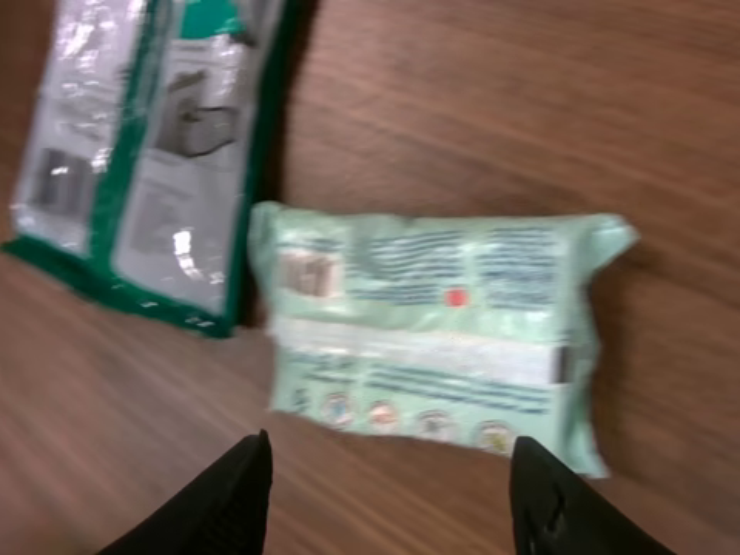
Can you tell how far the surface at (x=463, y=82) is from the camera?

178 millimeters

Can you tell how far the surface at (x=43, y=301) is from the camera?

273 millimeters

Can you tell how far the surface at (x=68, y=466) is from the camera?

272 millimeters

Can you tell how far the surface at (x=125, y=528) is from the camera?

257 millimeters

